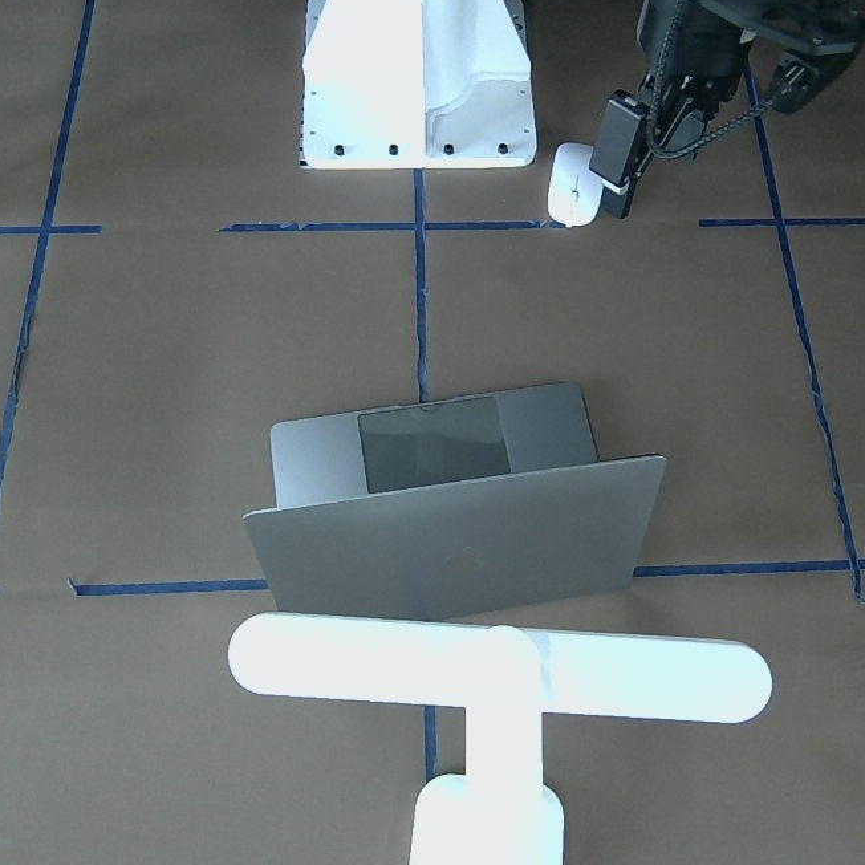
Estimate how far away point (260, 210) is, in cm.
100.1
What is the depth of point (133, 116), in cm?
103.9
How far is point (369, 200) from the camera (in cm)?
101.2
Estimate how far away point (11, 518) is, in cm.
84.3
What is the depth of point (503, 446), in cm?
88.2
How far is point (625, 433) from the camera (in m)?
0.906
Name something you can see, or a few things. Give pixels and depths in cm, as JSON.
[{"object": "grey laptop", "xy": [486, 504], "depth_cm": 66.5}, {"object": "white desk lamp", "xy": [486, 849], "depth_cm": 42.2}]
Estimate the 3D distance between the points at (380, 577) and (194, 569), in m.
0.212
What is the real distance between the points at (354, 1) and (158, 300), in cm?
37.3
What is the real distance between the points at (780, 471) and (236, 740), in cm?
55.9
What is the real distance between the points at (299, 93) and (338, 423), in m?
0.437
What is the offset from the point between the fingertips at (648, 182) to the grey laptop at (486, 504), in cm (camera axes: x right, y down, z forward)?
-12.3, 24.4, -3.1
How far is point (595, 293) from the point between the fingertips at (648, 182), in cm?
27.8
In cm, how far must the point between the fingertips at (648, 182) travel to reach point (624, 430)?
27.8
